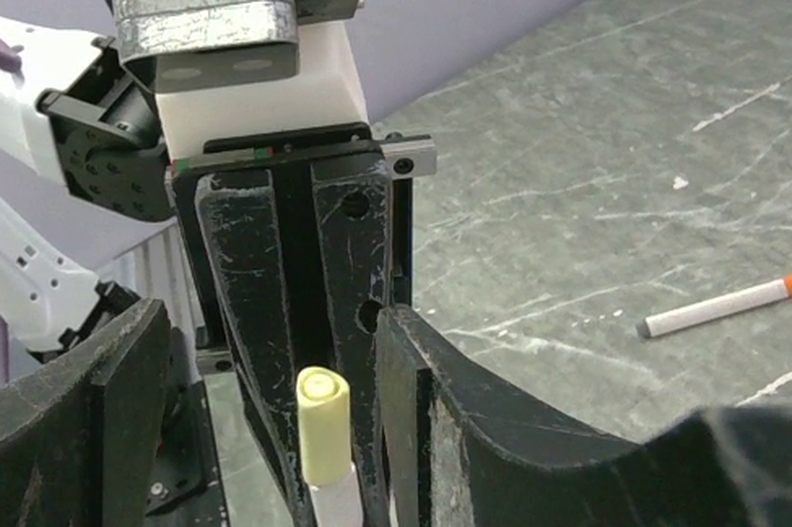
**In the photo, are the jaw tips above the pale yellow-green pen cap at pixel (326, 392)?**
Yes.

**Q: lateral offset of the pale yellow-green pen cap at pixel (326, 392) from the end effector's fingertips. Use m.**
It comes to 0.011 m to the right.

